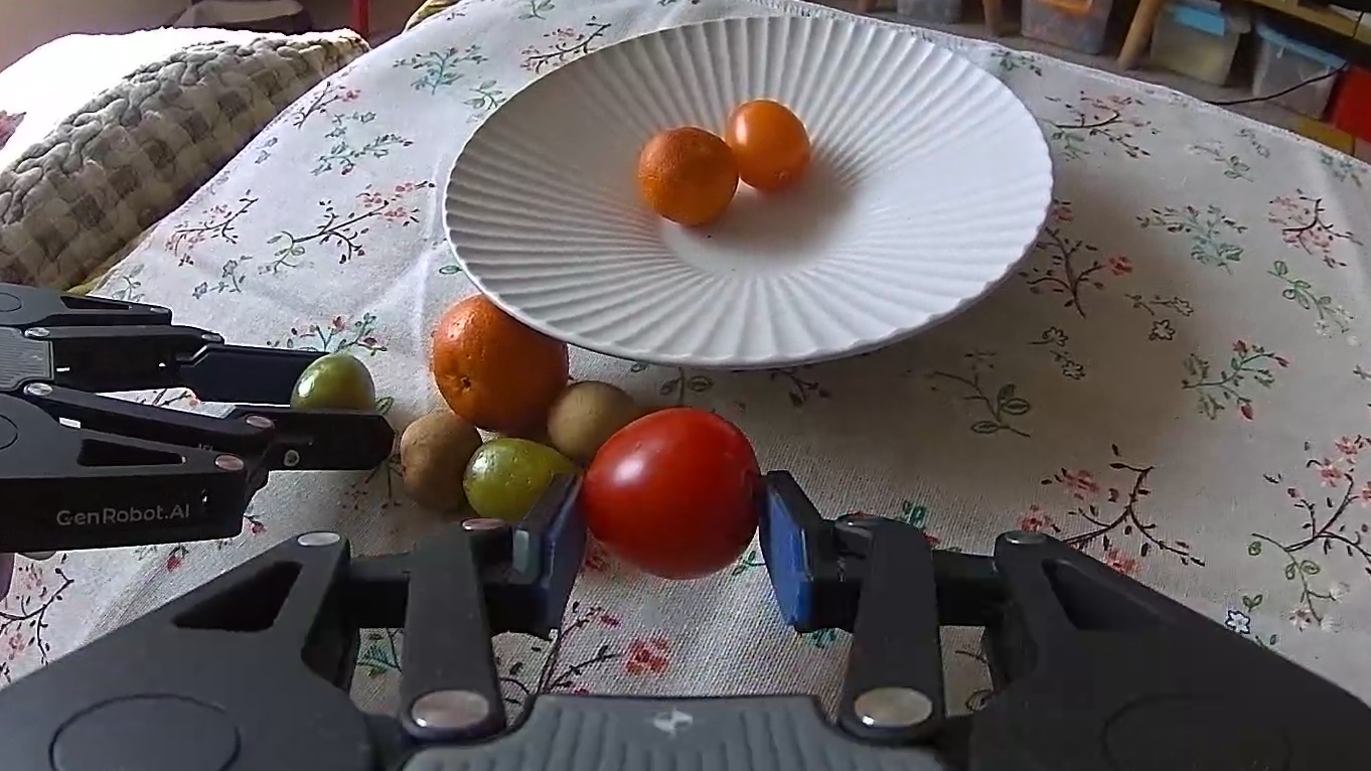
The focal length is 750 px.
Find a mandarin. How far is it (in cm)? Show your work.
Pixel: (500, 374)
Edges: (434, 335), (552, 404)
Span in the image = sqrt((552 - 434)**2 + (404 - 335)**2) = 137 px
Actual span ~ 4.1 cm
Depth = focal length * actual span / span in the image = 750 * 4.1 / 137 = 22.4 cm
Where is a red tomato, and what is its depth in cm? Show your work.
Pixel: (667, 492)
Edges: (638, 566), (714, 414)
Span in the image = sqrt((714 - 638)**2 + (566 - 414)**2) = 170 px
Actual span ~ 3.1 cm
Depth = focal length * actual span / span in the image = 750 * 3.1 / 170 = 13.7 cm
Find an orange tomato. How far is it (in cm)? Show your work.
Pixel: (768, 142)
Edges: (735, 156), (805, 131)
Span in the image = sqrt((805 - 735)**2 + (156 - 131)**2) = 74 px
Actual span ~ 2.8 cm
Depth = focal length * actual span / span in the image = 750 * 2.8 / 74 = 28.4 cm
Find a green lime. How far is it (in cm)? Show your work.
Pixel: (505, 478)
Edges: (473, 508), (544, 444)
Span in the image = sqrt((544 - 473)**2 + (508 - 444)**2) = 96 px
Actual span ~ 2.5 cm
Depth = focal length * actual span / span in the image = 750 * 2.5 / 96 = 19.5 cm
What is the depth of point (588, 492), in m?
0.136
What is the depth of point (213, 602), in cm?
6.7
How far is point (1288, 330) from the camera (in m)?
0.210
